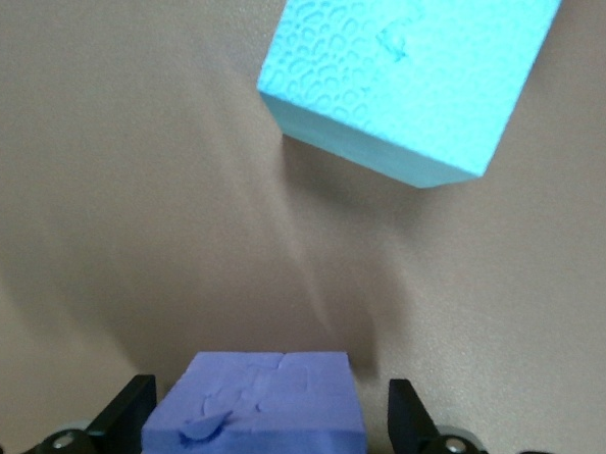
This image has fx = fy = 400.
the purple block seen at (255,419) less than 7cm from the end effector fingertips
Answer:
Yes.
